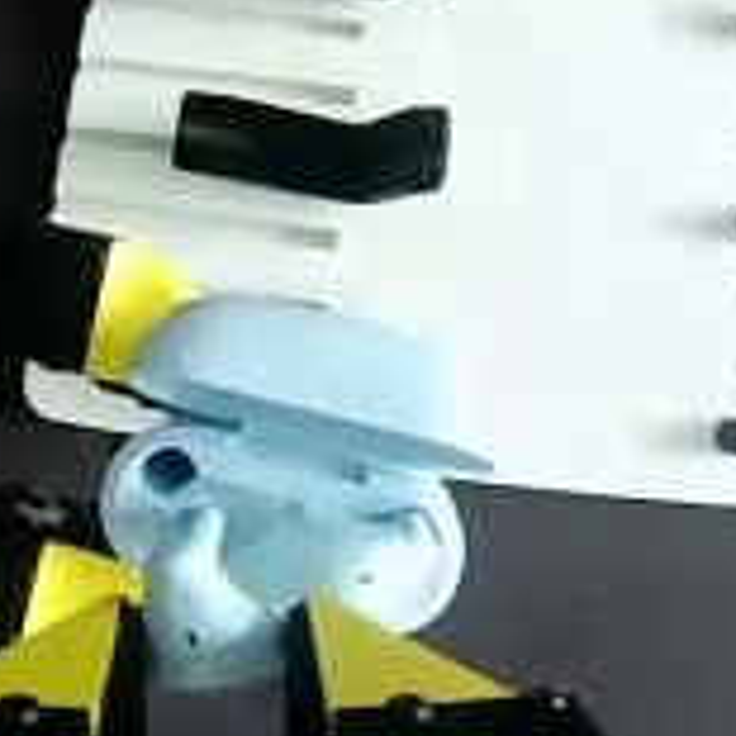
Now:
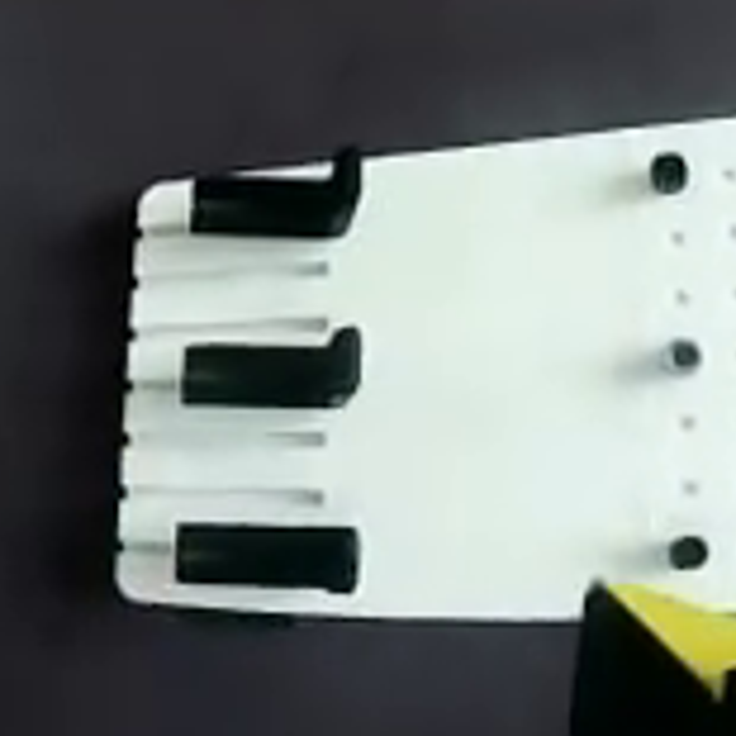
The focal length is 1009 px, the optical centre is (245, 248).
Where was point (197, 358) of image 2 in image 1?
[198, 110]
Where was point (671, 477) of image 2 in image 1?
[729, 349]
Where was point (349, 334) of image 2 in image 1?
[425, 114]
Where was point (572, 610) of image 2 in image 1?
[599, 483]
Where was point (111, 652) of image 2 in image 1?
[1, 488]
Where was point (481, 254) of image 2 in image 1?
[552, 57]
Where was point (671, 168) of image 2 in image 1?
out of view
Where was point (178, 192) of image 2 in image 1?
out of view
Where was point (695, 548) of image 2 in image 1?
out of view
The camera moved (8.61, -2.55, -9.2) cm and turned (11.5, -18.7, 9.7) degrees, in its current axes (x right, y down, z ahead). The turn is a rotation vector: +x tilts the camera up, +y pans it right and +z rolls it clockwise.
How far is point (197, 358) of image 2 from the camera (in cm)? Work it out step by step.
In image 1: (198, 110)
Lens distortion: small
Corrected for the turn = (198, 110) rotated by (-11.5, 18.7, -9.7) degrees = (527, 294)
Disparity in x = 527 − 197 = 330 px
Pixels from centre = 527 − 245 = 282 px
Depth = (focal length × move right − pixels from centre × move ahead) ÷ disparity = (1009 × 8.61 − 282 × (-9.2)) ÷ 330 = (8687.49 − (-2594.4)) ÷ 330 = 11281.89 ÷ 330 = 34.2 cm
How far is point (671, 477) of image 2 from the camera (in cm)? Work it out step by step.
In image 1: (729, 349)
Lens distortion: too large to triangulate
Estimated depth ≈ 28.6 cm
